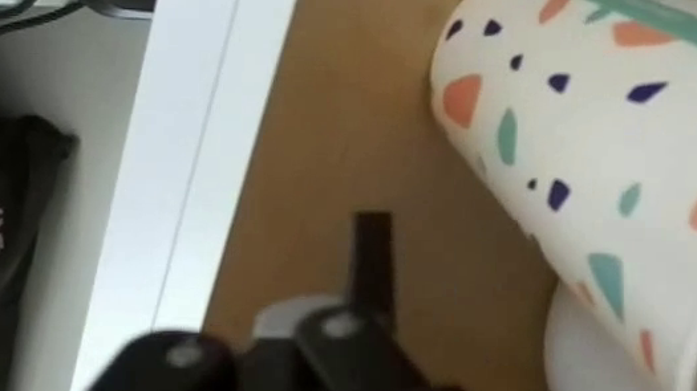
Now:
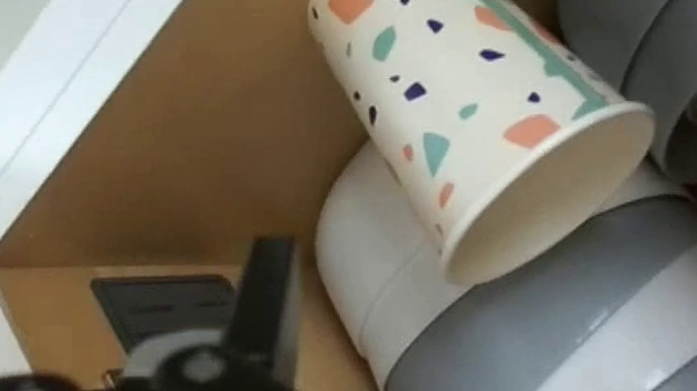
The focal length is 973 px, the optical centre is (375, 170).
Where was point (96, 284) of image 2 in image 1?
out of view
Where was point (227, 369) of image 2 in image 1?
on the gripper
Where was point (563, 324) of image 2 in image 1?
out of view
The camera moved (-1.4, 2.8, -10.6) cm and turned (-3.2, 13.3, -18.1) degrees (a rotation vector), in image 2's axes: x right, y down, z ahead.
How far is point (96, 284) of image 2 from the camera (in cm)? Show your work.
Same point in image 1: out of view, so can't triangulate
Depth ≈ 40.1 cm
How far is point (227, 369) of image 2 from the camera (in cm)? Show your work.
Same point in image 1: it moves with the camera, so can't triangulate
Depth ≈ 11.6 cm
